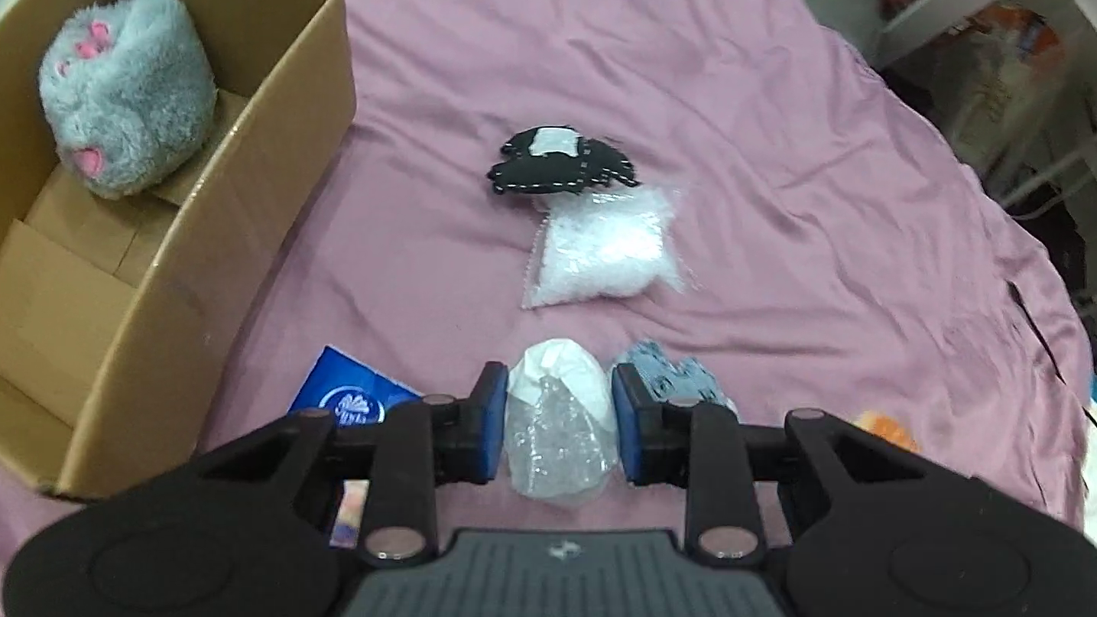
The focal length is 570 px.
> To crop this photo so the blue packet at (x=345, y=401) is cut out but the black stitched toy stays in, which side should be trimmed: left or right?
left
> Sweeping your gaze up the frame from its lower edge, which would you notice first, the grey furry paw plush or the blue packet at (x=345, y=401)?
the blue packet
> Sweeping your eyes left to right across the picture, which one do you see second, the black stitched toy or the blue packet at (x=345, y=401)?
the black stitched toy
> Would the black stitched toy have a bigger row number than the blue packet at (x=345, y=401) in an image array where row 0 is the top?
no
